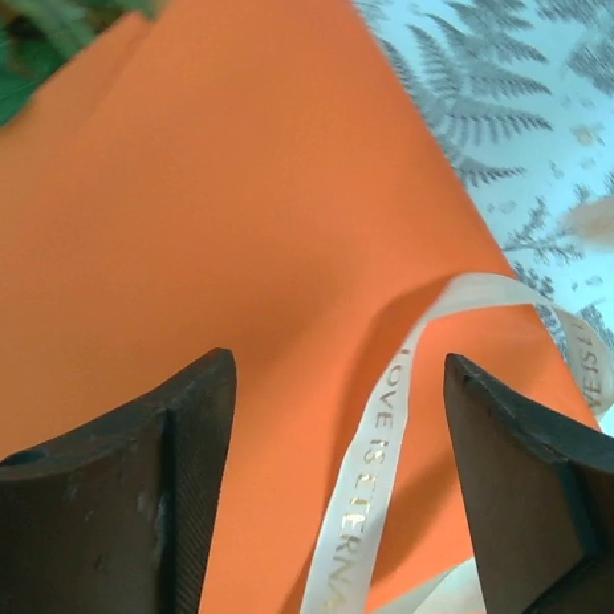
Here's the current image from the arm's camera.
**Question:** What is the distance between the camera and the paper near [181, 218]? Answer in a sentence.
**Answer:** It's about 210 mm away.

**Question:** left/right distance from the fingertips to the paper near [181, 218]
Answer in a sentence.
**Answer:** I'd say 64 mm left.

